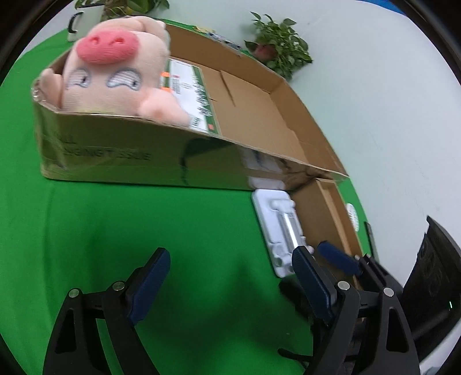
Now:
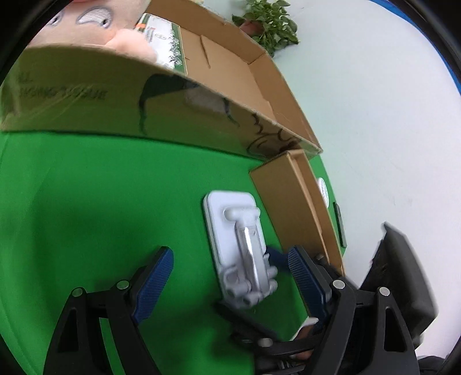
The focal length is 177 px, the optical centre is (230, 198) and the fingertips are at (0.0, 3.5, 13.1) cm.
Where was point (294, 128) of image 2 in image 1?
[320, 157]
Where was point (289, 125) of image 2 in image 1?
[316, 154]
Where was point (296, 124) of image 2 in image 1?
[322, 152]
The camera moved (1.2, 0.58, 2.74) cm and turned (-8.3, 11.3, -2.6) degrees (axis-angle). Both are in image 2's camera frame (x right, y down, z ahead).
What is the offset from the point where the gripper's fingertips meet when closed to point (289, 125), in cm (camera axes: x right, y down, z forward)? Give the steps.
In image 1: (316, 154)
Lens distortion: too large to triangulate
Depth by eye ≈ 29.5 cm
Right of the camera ≈ 11.1 cm
Down from the camera ≈ -13.6 cm
Offset = (right, down, depth) − fingertips = (11.1, -13.6, 29.5) − (0.0, 3.5, 13.1) = (11.1, -17.1, 16.4) cm
Would the fingertips close on that exact spot? no
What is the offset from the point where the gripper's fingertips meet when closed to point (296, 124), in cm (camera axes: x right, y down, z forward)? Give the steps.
In image 1: (322, 152)
Lens distortion: too large to triangulate
Depth by eye ≈ 28.7 cm
Right of the camera ≈ 12.1 cm
Down from the camera ≈ -13.5 cm
Offset = (right, down, depth) − fingertips = (12.1, -13.5, 28.7) − (0.0, 3.5, 13.1) = (12.1, -17.0, 15.6) cm
Would the fingertips close on that exact spot? no
